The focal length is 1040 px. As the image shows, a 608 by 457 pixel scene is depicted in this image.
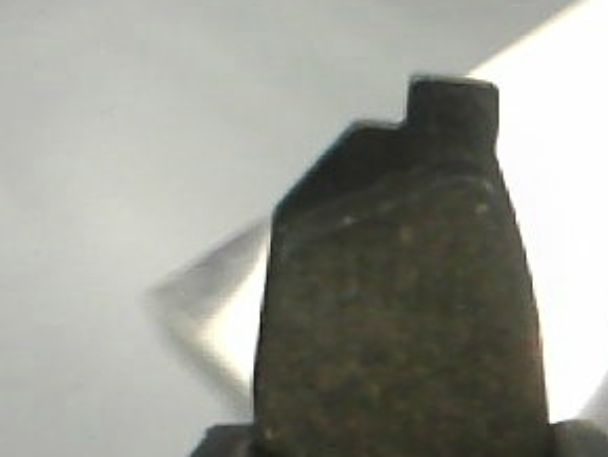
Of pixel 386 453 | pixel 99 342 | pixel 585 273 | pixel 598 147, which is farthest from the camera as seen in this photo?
pixel 99 342

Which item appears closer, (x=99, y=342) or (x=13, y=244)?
(x=99, y=342)

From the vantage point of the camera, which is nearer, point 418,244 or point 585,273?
point 418,244

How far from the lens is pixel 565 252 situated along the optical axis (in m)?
0.455

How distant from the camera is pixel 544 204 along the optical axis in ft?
1.567

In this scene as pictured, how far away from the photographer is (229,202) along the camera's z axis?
5.746 feet

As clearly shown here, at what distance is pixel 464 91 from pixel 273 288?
35 mm

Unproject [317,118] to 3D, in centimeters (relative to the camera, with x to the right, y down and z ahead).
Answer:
(2.7, -20.1, 189.0)

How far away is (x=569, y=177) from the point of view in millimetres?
489

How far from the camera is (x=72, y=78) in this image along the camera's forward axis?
2091mm

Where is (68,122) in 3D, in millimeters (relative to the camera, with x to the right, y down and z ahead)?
(-435, -197, 1982)

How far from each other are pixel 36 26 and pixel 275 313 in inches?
88.66

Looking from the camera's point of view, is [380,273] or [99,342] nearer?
[380,273]

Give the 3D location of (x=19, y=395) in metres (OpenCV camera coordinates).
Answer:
(-0.398, 0.237, 1.510)

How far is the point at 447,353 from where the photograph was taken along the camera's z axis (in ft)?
0.367

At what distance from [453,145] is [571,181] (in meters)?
0.382

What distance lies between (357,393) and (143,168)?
5.800 ft

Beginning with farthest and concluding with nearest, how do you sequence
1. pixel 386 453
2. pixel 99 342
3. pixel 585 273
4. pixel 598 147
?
pixel 99 342
pixel 598 147
pixel 585 273
pixel 386 453

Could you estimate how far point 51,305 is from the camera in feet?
5.361

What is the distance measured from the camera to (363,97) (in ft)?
6.292

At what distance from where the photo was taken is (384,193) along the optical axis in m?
0.118

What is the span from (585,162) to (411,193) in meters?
0.398

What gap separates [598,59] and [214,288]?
0.799ft
